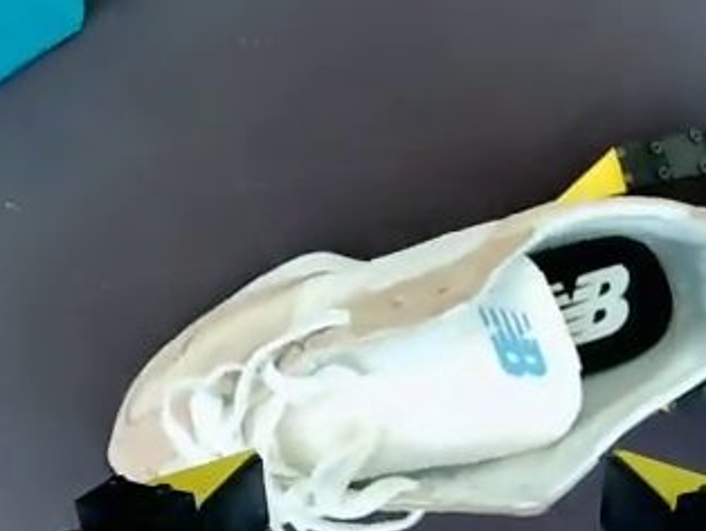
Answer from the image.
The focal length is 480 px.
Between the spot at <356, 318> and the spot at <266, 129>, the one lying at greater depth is the spot at <266, 129>.
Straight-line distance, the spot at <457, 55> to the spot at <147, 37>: nineteen centimetres.
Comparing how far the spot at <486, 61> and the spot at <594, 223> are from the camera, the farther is the spot at <486, 61>.
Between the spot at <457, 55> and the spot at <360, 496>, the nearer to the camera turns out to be the spot at <360, 496>.
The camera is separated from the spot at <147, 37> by twenty-five centimetres.
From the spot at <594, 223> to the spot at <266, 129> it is seventeen centimetres.
